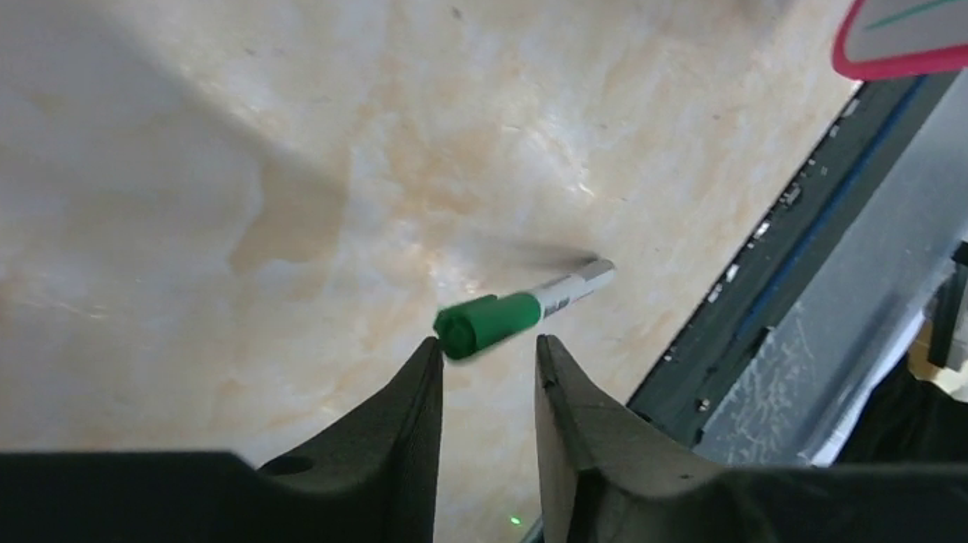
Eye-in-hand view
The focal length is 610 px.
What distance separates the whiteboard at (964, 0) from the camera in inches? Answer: 7.6 inches
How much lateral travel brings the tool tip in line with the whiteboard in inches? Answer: 6.0 inches to the right
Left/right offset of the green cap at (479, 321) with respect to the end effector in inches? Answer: 0.1 inches to the left
